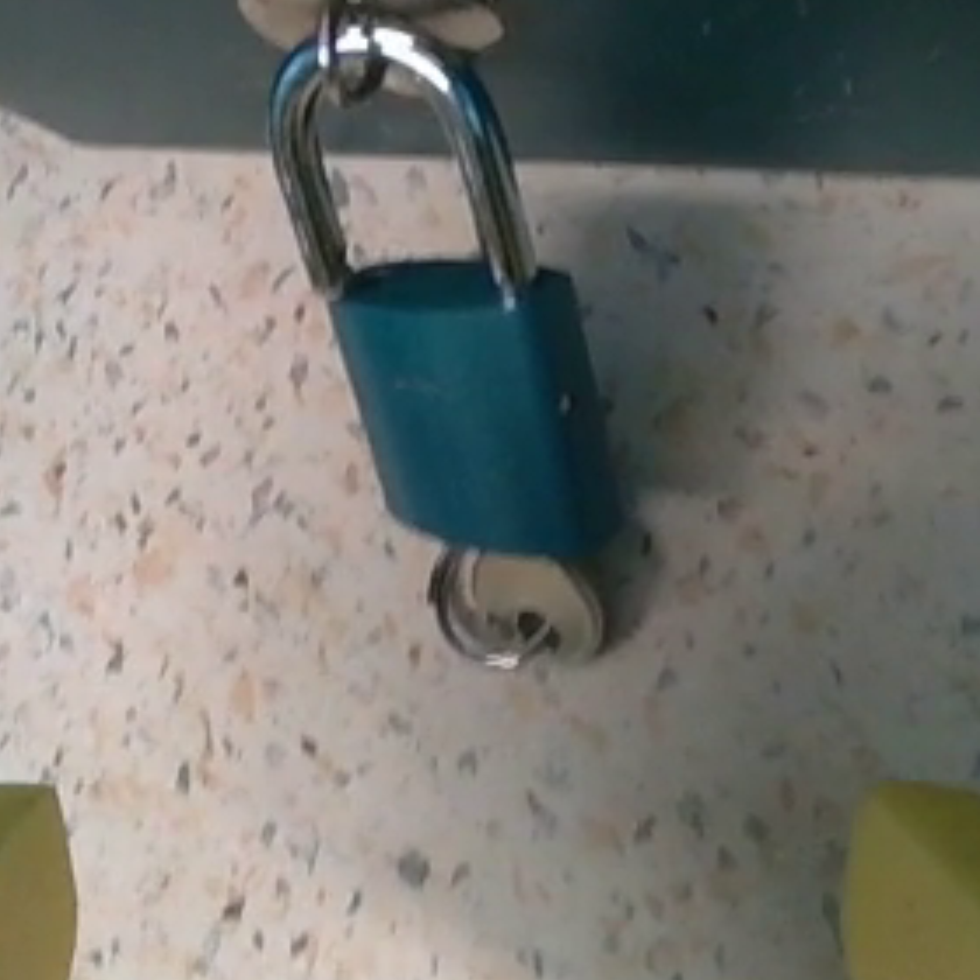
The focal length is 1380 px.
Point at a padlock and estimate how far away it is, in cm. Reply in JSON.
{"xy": [467, 348], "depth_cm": 11.1}
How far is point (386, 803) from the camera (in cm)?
14.0
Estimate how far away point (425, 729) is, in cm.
13.9
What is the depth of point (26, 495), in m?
0.174
